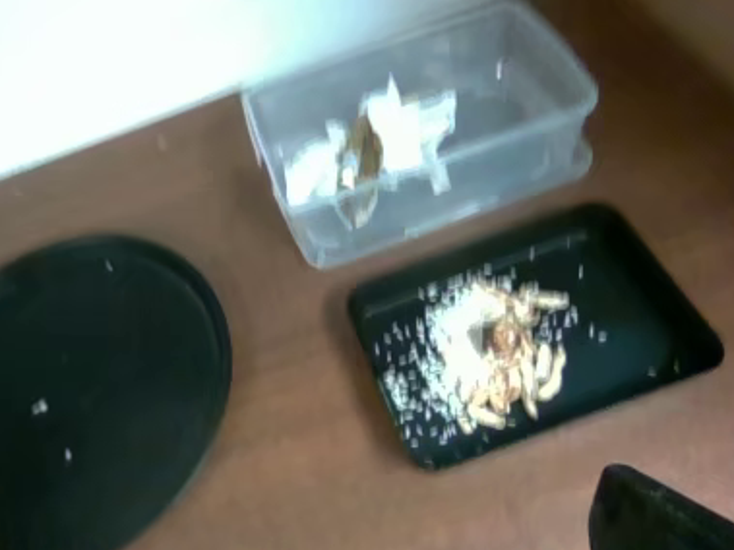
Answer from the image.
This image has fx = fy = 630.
**Question:** Is it point (525, 275) or point (76, 88) that's farther from the camera?
**Answer:** point (76, 88)

**Question:** What distance is there between point (330, 39) and point (634, 37)? In cm, please.
**Answer:** 37.2 cm

**Question:** If you stretched a string from point (155, 82) straight to point (76, 88), how long would it be? In cm, please.
**Answer:** 9.8 cm

**Question:** Give the depth of point (330, 39) relative to the camera. In cm, please.
**Answer:** 83.2 cm

**Question:** Point (184, 332) closer than point (345, 496)? True or false?
**Answer:** false

